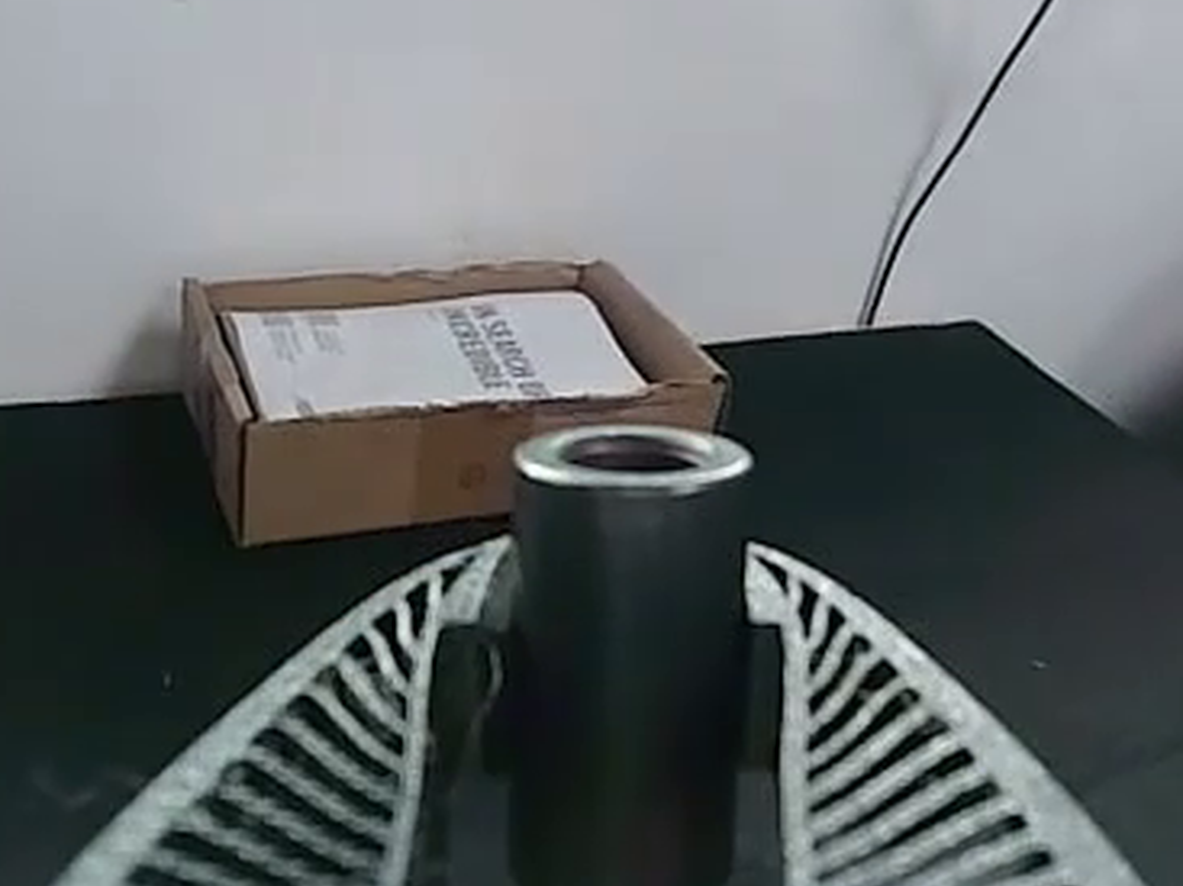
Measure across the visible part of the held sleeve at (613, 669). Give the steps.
True span ≈ 2.2 cm
Opposite edges: (500, 659), (750, 682)
Apparent span = sqrt((750 - 500)^2 + (682 - 659)^2) = 251 px
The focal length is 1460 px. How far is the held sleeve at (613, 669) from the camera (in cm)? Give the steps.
Distance from the camera = focal length * true span / apparent span = 1460 * 2.2 / 251 = 12.8 cm
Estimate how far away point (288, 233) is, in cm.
59.9
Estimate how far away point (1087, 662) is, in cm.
54.2
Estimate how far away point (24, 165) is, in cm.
53.8
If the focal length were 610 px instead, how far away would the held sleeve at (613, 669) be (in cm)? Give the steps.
Distance from the camera = focal length * true span / apparent span = 610 * 2.2 / 251 = 5.3 cm
